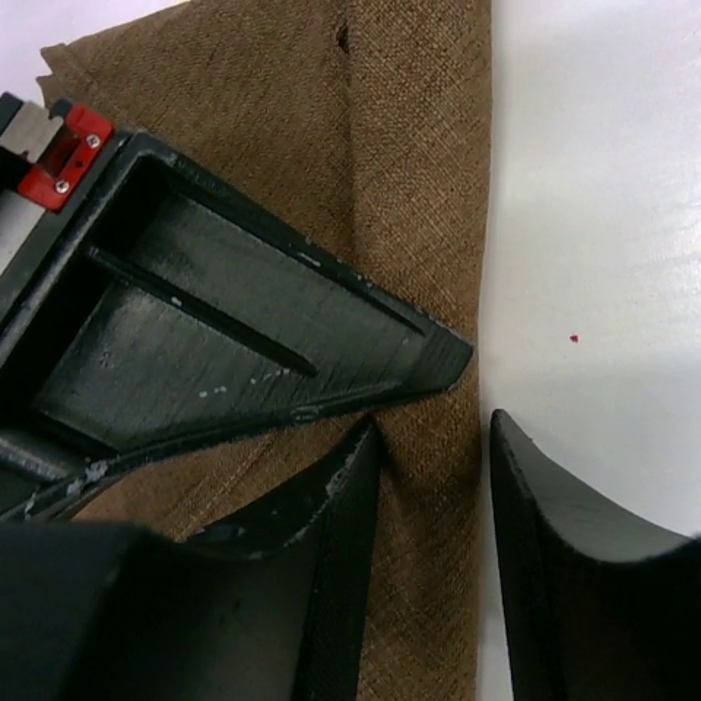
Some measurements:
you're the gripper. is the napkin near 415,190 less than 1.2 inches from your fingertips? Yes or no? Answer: No
